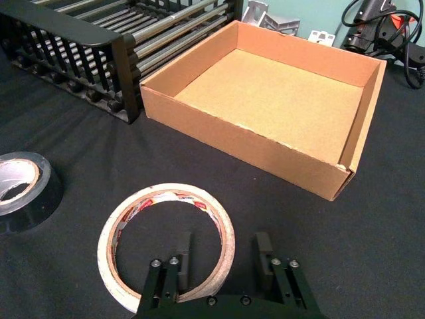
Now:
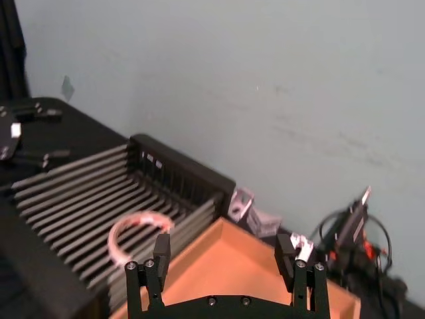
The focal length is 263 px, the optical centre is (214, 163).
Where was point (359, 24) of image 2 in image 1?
out of view
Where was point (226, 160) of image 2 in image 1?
out of view
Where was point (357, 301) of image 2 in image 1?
[383, 62]
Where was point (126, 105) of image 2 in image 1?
out of view
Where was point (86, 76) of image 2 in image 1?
out of view
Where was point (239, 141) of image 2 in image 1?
out of view
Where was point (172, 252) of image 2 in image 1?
[191, 41]
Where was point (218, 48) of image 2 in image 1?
out of view
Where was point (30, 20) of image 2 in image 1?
out of view
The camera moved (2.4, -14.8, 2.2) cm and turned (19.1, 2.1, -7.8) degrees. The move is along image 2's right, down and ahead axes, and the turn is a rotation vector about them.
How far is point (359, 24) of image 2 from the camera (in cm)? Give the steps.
In image 1: out of view, so can't triangulate
Depth ≈ 31.3 cm
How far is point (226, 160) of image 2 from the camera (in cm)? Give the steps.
In image 1: out of view, so can't triangulate
Depth ≈ 49.7 cm
